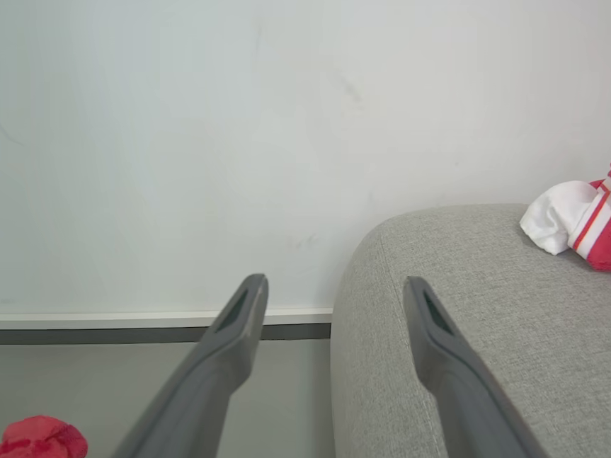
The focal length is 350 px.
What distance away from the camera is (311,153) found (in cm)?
47.1

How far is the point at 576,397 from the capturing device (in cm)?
14.9

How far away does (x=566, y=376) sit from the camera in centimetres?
15.9

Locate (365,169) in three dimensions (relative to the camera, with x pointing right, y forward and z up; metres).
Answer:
(0.084, 0.480, 0.082)

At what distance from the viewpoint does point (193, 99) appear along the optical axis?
44.2cm

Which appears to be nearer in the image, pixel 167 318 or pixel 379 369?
pixel 379 369

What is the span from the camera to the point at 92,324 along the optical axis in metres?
0.60

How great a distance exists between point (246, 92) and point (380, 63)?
0.16 m

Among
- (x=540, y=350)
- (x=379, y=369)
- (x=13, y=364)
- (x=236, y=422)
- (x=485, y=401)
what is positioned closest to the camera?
(x=485, y=401)

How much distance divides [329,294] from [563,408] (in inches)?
17.78

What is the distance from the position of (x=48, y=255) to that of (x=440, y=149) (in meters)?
0.60

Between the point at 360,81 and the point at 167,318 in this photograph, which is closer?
the point at 360,81

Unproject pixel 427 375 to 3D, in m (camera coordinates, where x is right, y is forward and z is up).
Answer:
(0.030, 0.078, -0.036)

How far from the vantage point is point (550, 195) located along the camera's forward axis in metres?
0.27

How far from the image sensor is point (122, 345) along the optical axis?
63.0 centimetres

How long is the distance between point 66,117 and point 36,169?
0.09 meters

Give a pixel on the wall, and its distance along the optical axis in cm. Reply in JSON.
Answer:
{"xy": [170, 122], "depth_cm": 45.5}

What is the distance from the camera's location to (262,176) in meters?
0.49
